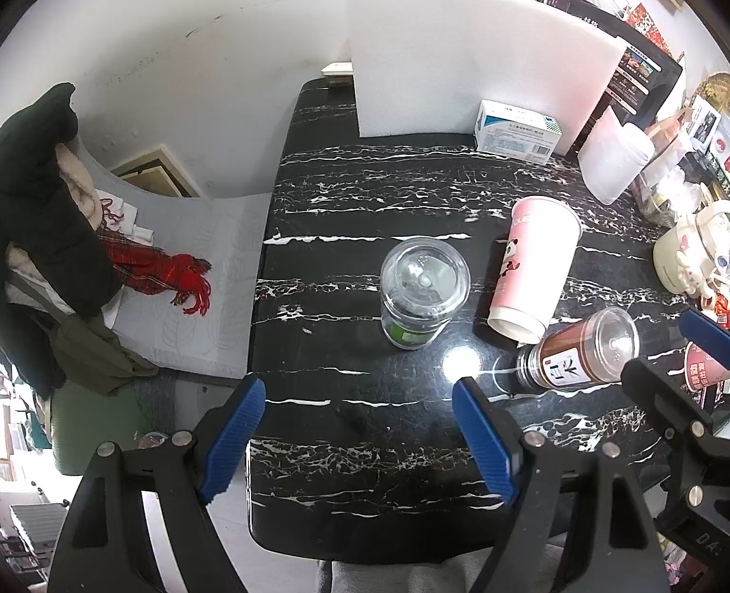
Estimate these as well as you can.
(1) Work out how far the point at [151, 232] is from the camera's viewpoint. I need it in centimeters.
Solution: 65.0
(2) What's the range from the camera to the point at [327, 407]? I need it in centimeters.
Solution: 28.6
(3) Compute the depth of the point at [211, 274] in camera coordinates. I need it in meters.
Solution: 0.681
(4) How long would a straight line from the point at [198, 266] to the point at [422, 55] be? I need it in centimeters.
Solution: 69.2
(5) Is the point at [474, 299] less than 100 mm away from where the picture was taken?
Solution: Nope.
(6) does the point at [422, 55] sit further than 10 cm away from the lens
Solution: Yep.
